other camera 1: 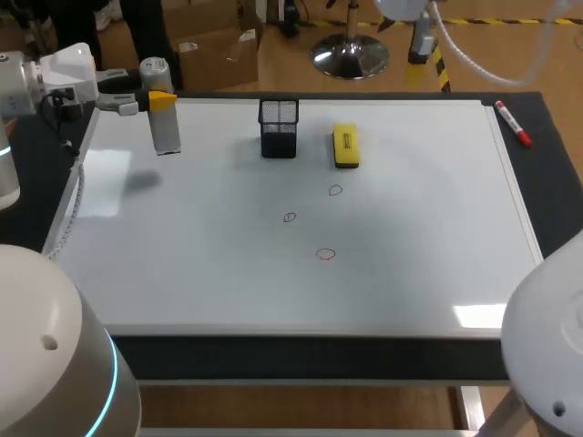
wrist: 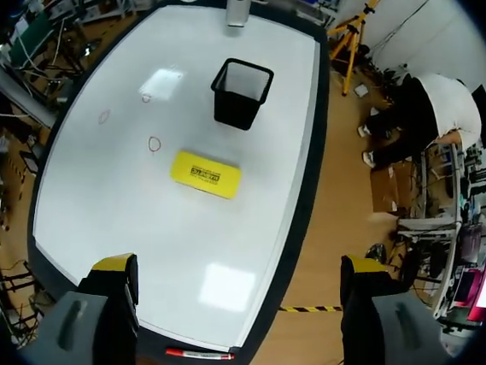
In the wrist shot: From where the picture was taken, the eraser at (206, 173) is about 27.5 centimetres away.
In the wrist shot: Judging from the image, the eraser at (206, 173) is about 11.0 centimetres long.
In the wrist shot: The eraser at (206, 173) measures 5.0 centimetres across.
